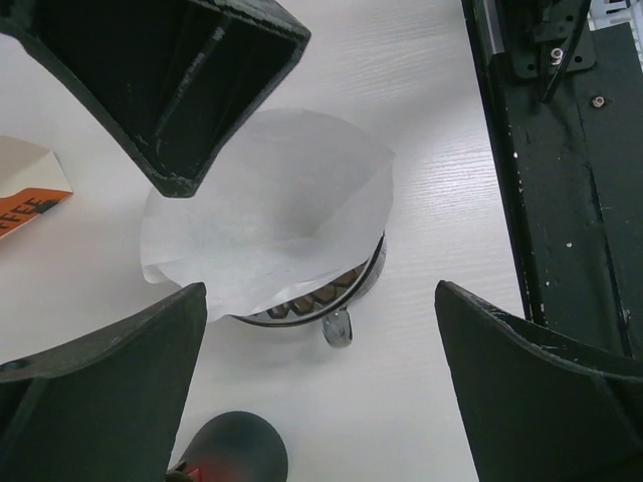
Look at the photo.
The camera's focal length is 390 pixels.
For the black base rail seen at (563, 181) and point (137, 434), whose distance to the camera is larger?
black base rail seen at (563, 181)

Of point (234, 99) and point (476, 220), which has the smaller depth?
point (234, 99)

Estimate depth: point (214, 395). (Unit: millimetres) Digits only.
359

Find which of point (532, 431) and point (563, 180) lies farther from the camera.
point (563, 180)

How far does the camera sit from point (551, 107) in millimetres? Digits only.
351

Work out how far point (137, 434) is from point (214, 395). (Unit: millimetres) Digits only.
287

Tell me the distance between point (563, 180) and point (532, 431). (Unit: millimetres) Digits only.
323

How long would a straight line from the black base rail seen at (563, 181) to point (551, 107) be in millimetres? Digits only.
69

